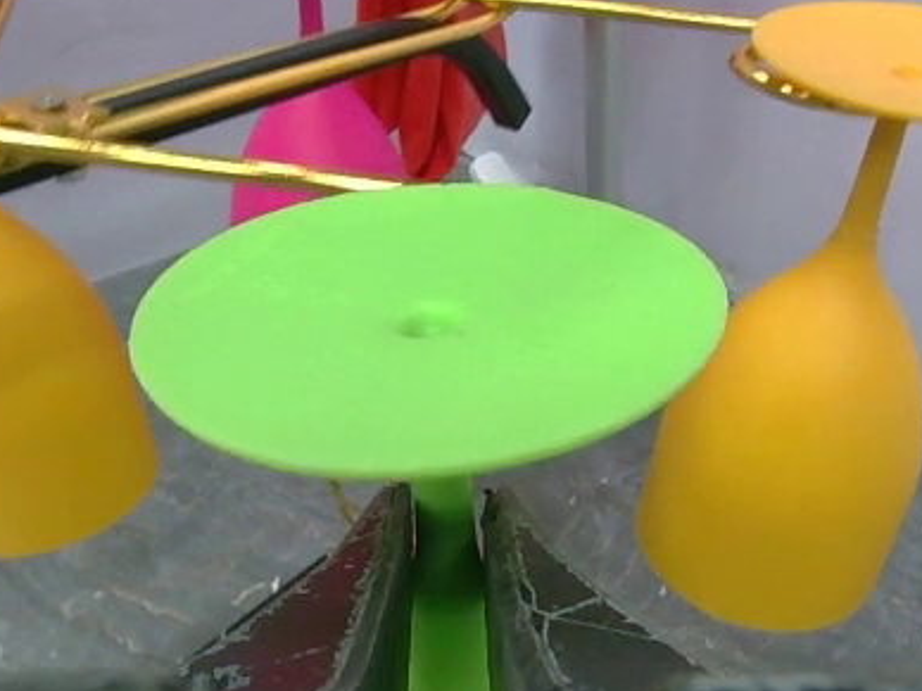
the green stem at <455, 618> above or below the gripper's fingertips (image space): below
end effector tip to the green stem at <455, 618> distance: 1 in
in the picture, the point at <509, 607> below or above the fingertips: below
